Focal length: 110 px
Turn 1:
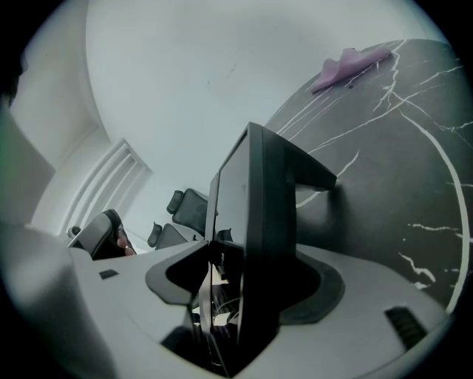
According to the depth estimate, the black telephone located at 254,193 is 6.5 cm from the camera.
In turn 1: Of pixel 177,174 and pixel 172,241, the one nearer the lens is pixel 172,241.
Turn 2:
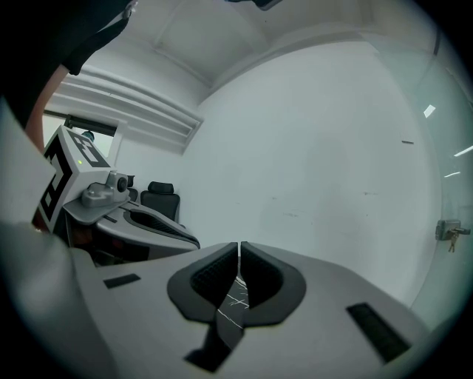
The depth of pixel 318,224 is 46.3 cm.
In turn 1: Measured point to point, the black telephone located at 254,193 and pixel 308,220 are 8.7 cm apart.
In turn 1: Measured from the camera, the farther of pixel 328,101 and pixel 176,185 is pixel 176,185.
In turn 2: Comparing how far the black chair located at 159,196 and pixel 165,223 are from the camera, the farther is the black chair located at 159,196.
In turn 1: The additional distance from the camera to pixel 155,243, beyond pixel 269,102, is 60.0 cm.
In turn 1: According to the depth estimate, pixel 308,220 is 10.9 cm from the camera.
